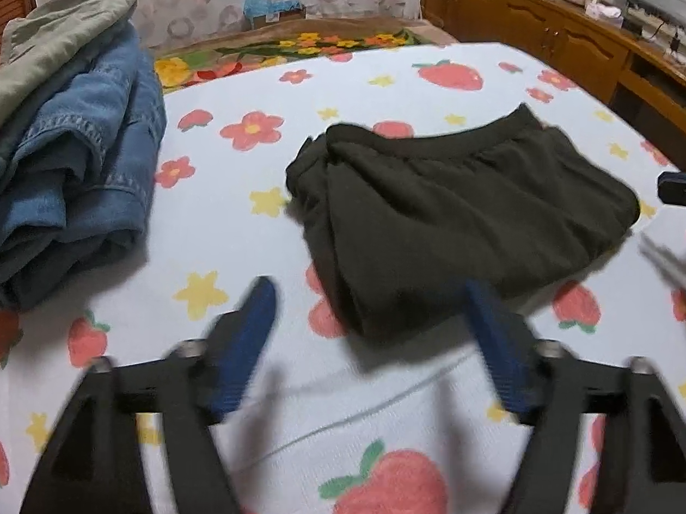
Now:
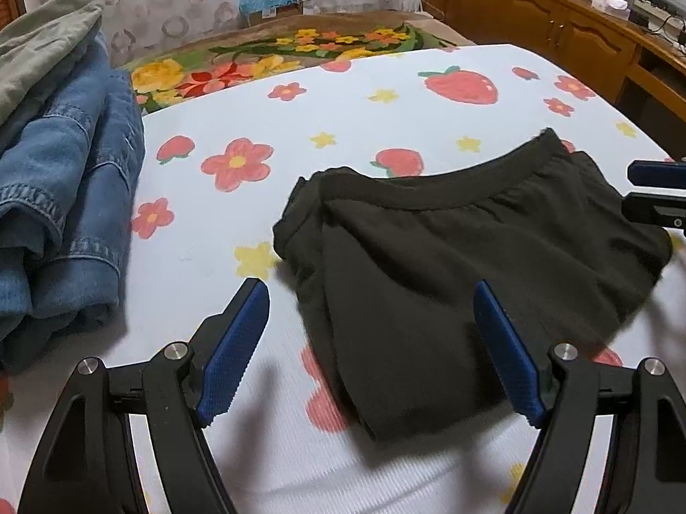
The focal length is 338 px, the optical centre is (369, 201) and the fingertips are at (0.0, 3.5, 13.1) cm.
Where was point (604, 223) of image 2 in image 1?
[575, 182]
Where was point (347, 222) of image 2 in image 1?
[349, 159]
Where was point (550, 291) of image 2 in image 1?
[521, 223]
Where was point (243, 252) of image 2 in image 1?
[257, 195]
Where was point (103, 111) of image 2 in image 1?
[134, 81]
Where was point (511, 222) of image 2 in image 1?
[486, 173]
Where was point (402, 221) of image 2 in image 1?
[394, 165]
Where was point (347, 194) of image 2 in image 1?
[349, 139]
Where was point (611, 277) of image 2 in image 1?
[581, 220]
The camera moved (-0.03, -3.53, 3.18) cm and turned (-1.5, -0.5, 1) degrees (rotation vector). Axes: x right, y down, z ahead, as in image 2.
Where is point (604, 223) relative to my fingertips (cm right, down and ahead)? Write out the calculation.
In image 1: (575, 182)
Lens distortion: too large to triangulate
Depth by eye ~ 16.3 cm
Right of the camera ~ 13.8 cm
Down from the camera ~ 1.3 cm
From the fingertips = (right, down, depth) - fingertips = (13.8, 1.3, 16.3) - (0.0, 3.5, 13.1) = (13.8, -2.2, 3.2) cm
Between the fingers? no
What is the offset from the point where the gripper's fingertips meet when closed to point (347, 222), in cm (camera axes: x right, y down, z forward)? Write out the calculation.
In image 1: (349, 159)
Lens distortion: small
With the camera's turn undone = (349, 159) rotated by (1.5, 0.5, -1) degrees = (351, 150)
Disparity in y = 150 - 222 = -72 px
Pixels from centre = 150 - 201 = -51 px
Depth = (focal length * move down - pixels from centre * move ahead) / disparity = (338 * (-3.53) - (-51) * 3.18) / (-72) = (-1193.14 - (-162.18)) / (-72) = -1030.96 / (-72) = 14.3 cm
Right of the camera = (x - centre x) * depth / focal length = (347 - 369) * 14.3 / 338 = -0.9 cm
Down from the camera = (y - centre y) * depth / focal length = (222 - 201) * 14.3 / 338 = 0.9 cm
From the fingertips = (right, down, depth) - fingertips = (-0.9, 0.9, 14.3) - (0.0, 3.5, 13.1) = (-0.9, -2.6, 1.2) cm
Between the fingers? no
